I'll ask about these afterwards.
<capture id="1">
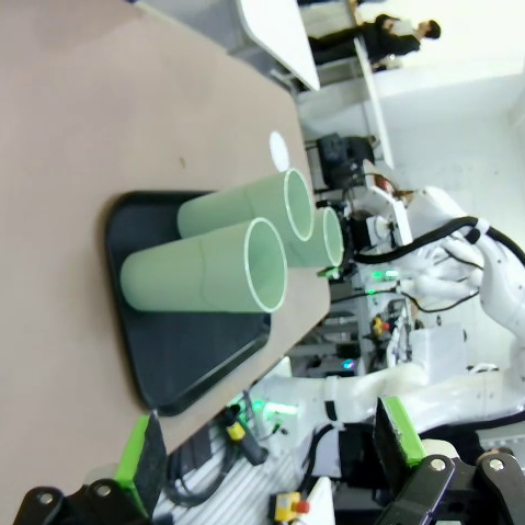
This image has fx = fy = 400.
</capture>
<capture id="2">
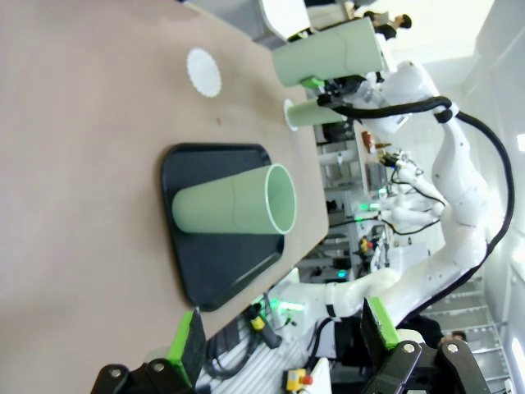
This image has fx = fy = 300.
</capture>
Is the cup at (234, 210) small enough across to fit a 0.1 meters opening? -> yep
